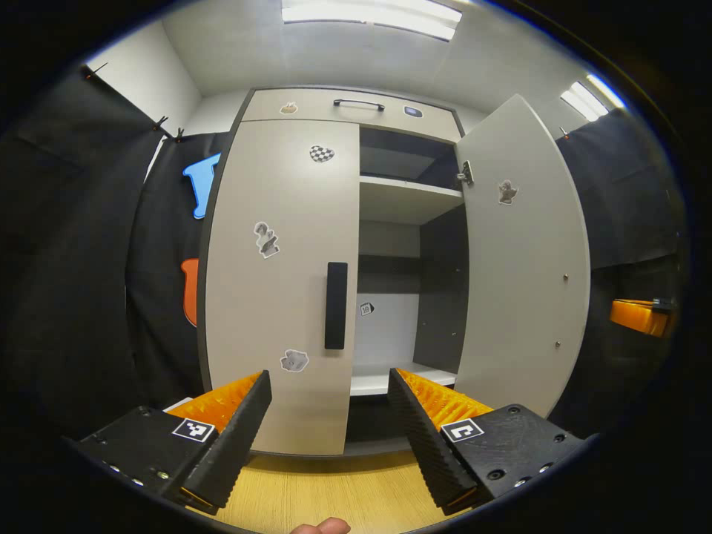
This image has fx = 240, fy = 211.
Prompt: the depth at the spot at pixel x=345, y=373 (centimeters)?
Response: That's 35.8 centimeters.

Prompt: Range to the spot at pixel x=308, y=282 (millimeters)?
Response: Its depth is about 360 millimeters.

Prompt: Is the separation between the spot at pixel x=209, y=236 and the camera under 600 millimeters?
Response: yep

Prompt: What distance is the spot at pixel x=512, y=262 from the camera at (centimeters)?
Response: 31.9 centimeters.

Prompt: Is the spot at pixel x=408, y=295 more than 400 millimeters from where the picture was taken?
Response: yep

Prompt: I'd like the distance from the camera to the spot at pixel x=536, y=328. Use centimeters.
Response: Somewhere near 25.2 centimeters.

